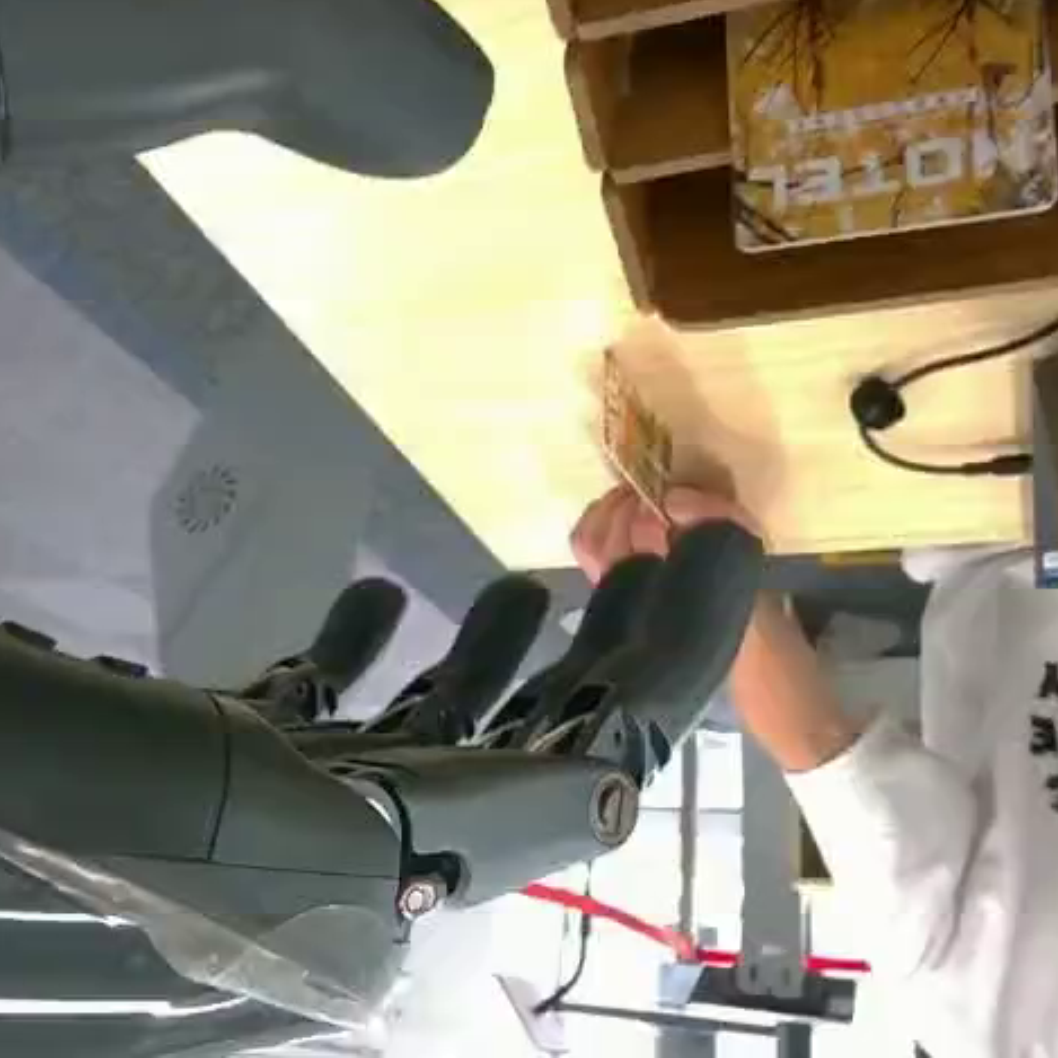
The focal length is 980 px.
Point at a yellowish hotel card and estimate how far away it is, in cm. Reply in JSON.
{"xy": [894, 102], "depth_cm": 16.5}
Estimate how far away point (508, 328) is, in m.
0.440
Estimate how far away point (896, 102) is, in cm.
16.5
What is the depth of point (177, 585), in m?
1.219
